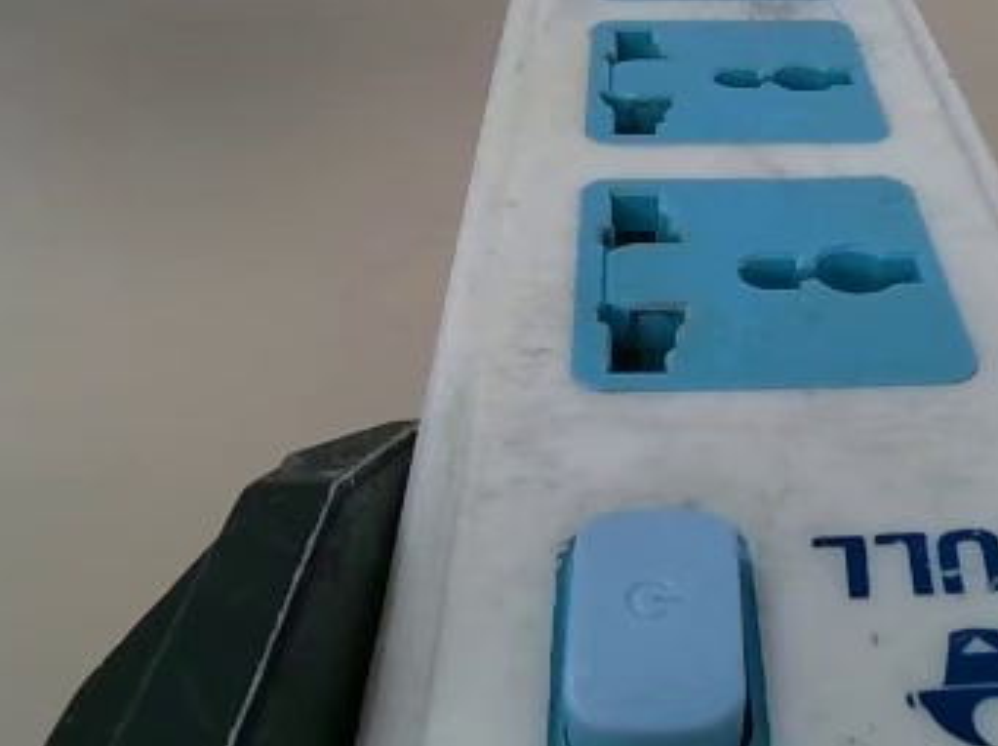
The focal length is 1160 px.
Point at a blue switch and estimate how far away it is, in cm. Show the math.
Position in the image: (654, 618)
Edges: (557, 644), (753, 651)
Apparent size = sqrt((753 - 557)^2 + (651 - 644)^2) = 196 px
Actual size ≈ 1.1 cm
Distance = focal length * actual size / apparent size = 1160 * 1.1 / 196 = 6.5 cm
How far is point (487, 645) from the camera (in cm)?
7.1
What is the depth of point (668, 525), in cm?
7.3
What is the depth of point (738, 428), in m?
0.085
